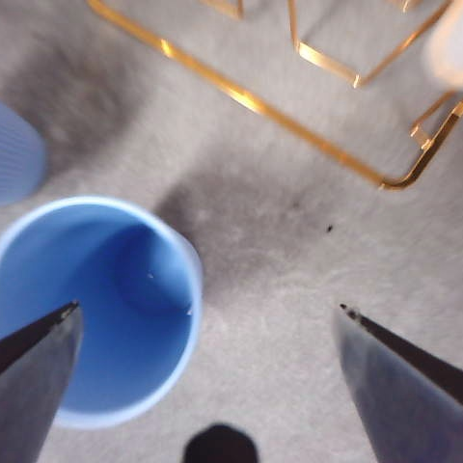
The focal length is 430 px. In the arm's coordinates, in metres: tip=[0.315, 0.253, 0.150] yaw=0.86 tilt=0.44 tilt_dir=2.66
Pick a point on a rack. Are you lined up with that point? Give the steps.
Rack: at (236, 94)
Spot straight below the gripper: (235, 285)
Gap right in the image ≈ -0.001 m
Gap up in the image ≈ 0.116 m
Image right, in the arm's axes = (cos(yaw), sin(yaw)) = (cos(0.86), sin(0.86)) = (0.652, 0.758)
Image up, in the arm's axes = (-sin(yaw), cos(yaw)) = (-0.758, 0.652)
Move = gap right × image right + gap up × image up = -0.001 × (0.652, 0.758) + 0.116 × (-0.758, 0.652) = (-0.089, 0.075) m
Target = tip + move = (0.315, 0.253) + (-0.089, 0.075) = (0.226, 0.328) m
Length of the move = √((-0.089)² + 0.075²) = 0.116 m
Lined up (within 0.02 m)? 0.116 ≥ 0.02, so no
